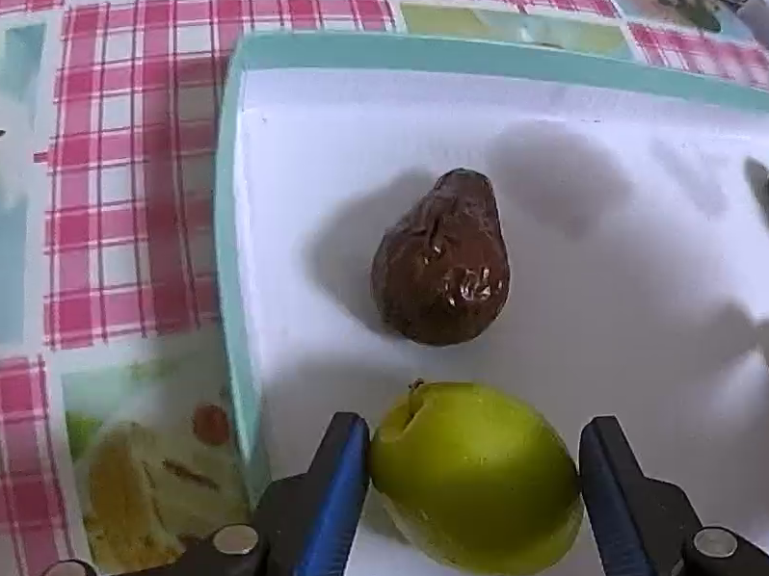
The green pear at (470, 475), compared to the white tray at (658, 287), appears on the left side in the image.
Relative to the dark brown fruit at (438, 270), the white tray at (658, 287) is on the right in the image.
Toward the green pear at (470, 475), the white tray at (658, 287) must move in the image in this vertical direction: down.
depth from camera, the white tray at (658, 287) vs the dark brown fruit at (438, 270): farther
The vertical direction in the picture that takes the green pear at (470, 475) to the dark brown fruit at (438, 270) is up.
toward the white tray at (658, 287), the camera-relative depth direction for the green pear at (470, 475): farther
